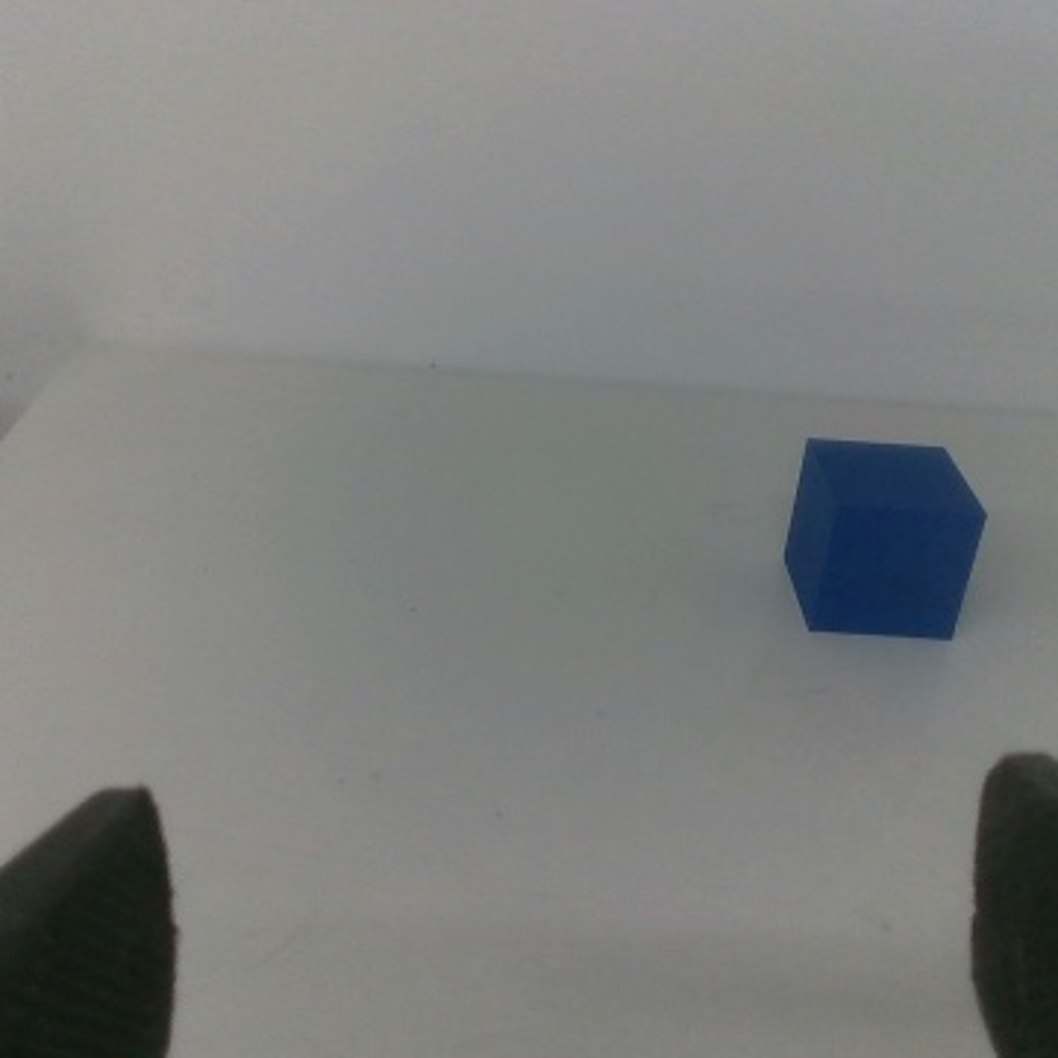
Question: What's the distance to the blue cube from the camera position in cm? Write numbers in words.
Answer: forty-four centimetres

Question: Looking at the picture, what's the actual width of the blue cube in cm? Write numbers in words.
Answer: seven centimetres

